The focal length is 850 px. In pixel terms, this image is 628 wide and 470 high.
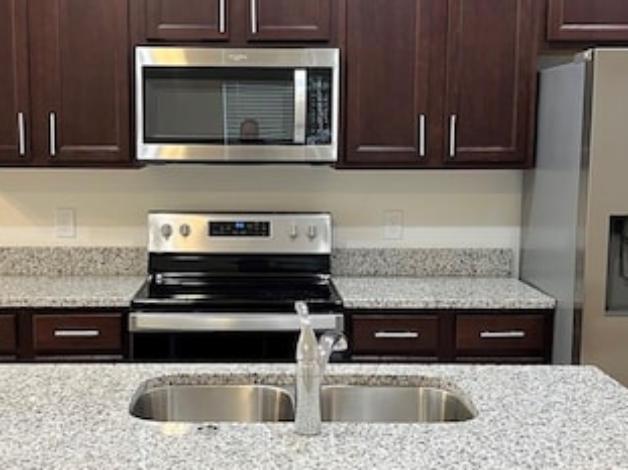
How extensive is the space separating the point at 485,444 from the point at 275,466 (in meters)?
0.40

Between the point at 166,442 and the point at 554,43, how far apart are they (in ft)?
7.88

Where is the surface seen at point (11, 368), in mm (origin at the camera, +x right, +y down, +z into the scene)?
(-744, 327, 2039)

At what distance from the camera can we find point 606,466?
1.47 meters

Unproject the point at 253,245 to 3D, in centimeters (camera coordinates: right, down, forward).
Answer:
(-25, 4, 353)

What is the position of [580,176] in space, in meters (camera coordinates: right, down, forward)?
(0.90, -0.20, 2.95)

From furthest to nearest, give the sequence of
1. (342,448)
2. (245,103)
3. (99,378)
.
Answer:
(245,103) → (99,378) → (342,448)

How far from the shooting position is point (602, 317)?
293cm

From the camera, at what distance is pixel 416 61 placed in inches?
129

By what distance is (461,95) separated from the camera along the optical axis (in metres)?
3.31

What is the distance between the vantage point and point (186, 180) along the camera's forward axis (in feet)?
11.8

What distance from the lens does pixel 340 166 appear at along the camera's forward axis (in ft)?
10.9

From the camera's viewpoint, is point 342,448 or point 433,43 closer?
point 342,448

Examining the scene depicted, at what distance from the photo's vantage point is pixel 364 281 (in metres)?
3.54

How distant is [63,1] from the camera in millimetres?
3146

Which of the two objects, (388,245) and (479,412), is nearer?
(479,412)

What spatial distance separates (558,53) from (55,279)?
7.32 ft

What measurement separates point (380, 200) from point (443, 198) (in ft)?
0.88

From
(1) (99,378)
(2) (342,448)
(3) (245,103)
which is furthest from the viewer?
(3) (245,103)

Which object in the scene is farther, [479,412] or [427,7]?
[427,7]

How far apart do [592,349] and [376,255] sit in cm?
104

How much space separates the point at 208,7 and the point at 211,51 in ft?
0.61

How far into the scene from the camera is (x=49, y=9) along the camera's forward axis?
10.3 ft
